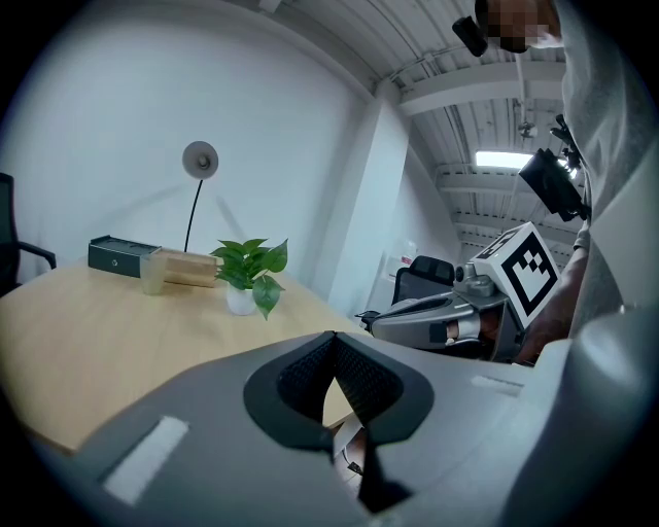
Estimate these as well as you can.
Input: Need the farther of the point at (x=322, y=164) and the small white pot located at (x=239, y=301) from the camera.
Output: The point at (x=322, y=164).
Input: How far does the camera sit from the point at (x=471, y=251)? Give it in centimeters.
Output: 401.5 cm.
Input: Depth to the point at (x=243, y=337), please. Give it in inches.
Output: 11.5 in.
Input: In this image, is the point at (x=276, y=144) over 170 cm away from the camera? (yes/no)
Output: No.
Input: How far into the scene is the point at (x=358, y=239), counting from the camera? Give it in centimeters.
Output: 120.4 cm.
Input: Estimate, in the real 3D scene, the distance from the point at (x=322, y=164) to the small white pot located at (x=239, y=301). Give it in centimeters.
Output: 115.5 cm.
